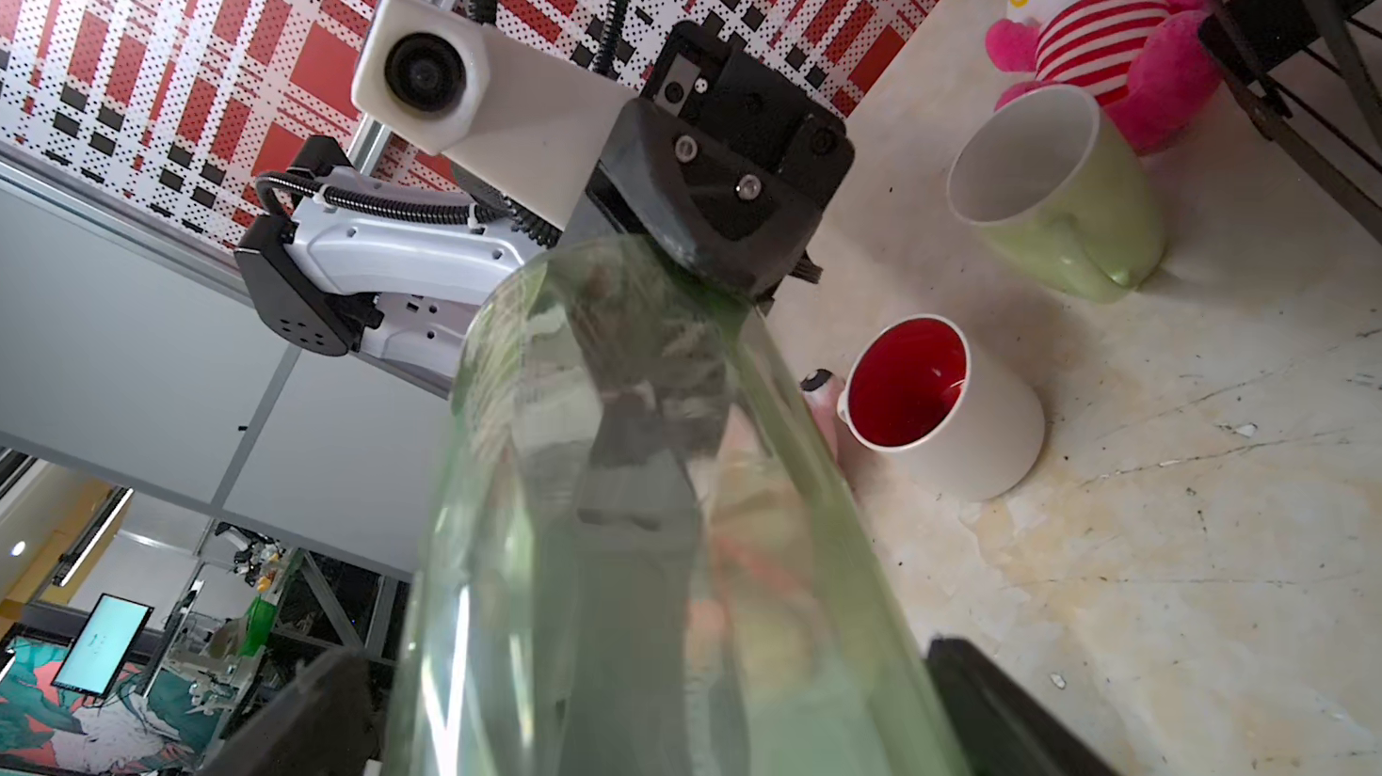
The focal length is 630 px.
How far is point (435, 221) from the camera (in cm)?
36.7
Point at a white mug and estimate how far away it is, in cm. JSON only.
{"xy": [910, 390], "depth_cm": 41.1}
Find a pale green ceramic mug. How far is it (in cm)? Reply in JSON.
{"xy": [1074, 249], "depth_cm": 32.8}
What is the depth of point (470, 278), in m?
0.373
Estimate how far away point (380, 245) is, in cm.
37.3
